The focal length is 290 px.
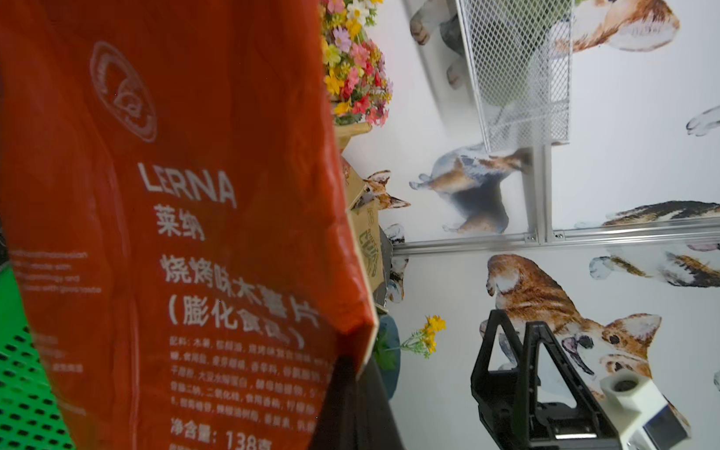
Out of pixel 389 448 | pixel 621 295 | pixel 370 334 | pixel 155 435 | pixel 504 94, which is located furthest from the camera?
pixel 621 295

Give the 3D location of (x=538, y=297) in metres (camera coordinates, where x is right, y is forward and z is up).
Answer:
(0.451, 0.758, -0.170)

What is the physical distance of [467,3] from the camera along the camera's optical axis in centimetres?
29.5

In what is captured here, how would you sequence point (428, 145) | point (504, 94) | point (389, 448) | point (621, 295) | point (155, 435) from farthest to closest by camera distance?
point (621, 295)
point (428, 145)
point (504, 94)
point (155, 435)
point (389, 448)

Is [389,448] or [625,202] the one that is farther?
[625,202]

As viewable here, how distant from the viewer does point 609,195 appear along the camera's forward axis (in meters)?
0.642

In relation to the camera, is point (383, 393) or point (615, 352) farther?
point (615, 352)

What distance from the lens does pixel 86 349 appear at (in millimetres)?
125

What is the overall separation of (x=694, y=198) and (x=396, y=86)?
65.3cm

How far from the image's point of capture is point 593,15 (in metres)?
0.382

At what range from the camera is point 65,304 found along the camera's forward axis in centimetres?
12.3

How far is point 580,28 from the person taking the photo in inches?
15.61

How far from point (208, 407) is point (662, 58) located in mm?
647

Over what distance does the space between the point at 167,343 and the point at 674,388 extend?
853 millimetres

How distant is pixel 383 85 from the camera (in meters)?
0.482

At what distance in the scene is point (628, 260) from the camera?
2.300ft

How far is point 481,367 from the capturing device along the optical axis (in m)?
0.338

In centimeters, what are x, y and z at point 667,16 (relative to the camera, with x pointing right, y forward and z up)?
(40.5, 37.4, 25.7)

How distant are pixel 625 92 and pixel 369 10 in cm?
42.3

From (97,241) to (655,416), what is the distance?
1.344 feet

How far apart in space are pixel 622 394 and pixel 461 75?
44.8 centimetres

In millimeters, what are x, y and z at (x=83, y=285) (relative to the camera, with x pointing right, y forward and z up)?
(-114, 121, -23)

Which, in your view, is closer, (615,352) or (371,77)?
(371,77)
